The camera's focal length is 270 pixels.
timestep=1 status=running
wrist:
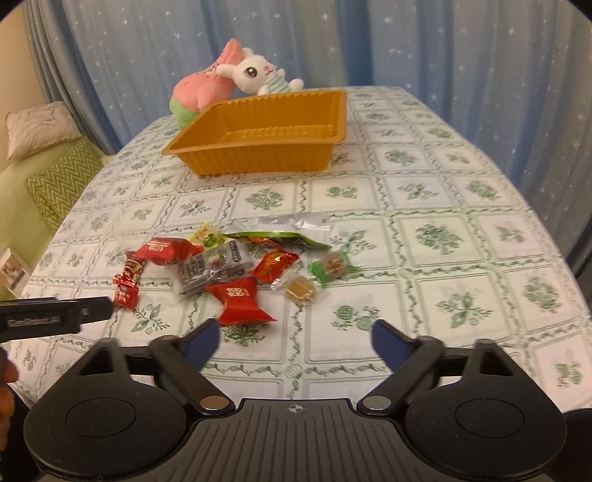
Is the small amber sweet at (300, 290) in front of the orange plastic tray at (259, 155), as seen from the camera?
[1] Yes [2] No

[1]

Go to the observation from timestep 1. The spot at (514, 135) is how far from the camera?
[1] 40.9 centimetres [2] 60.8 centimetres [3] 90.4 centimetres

[2]

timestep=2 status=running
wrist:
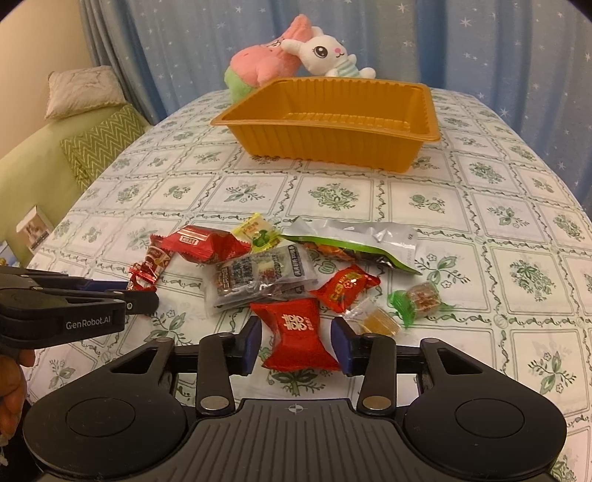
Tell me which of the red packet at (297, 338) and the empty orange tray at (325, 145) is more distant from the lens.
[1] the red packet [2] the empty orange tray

[2]

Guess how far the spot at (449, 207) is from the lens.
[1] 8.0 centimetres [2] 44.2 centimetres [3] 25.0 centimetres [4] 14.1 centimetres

[3]

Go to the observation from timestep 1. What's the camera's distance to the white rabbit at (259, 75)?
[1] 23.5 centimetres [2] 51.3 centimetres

[2]

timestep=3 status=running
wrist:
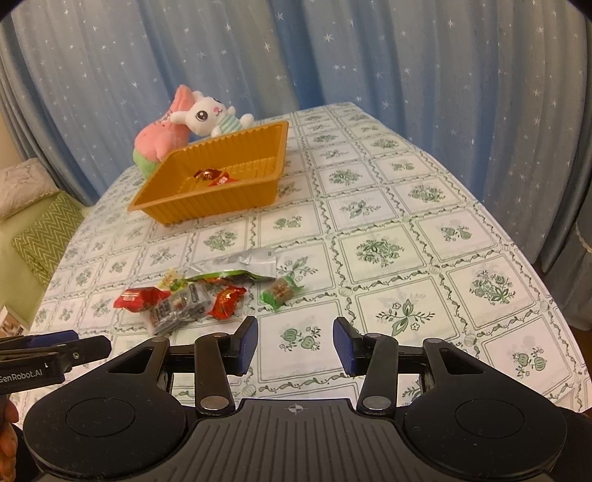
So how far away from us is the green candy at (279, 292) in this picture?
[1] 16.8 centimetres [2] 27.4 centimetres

[2]

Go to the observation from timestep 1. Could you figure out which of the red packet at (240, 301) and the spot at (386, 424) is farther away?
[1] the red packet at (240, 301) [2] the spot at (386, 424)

[1]

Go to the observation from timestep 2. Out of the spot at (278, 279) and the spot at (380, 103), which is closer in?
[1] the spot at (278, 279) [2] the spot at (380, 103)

[1]

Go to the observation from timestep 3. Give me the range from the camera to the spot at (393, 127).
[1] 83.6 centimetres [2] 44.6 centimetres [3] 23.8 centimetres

[1]

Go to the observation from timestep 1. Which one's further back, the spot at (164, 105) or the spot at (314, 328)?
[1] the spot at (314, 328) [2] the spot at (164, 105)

[2]

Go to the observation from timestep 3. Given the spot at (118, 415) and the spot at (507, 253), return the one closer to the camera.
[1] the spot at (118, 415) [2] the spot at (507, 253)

[1]

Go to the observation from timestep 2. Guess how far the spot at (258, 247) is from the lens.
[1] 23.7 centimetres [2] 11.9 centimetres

[1]

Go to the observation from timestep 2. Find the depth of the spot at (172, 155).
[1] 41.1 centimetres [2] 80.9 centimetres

[1]

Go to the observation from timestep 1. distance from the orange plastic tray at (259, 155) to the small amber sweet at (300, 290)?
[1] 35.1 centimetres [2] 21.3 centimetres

[2]

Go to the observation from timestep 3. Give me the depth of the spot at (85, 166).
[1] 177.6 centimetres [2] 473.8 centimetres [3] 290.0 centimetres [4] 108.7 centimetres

[4]

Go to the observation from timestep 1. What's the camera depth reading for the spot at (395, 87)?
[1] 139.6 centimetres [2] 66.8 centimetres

[2]

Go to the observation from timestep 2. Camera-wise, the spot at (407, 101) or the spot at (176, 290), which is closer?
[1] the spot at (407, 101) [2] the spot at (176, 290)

[2]

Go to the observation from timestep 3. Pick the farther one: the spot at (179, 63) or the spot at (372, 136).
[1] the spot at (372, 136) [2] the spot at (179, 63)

[2]

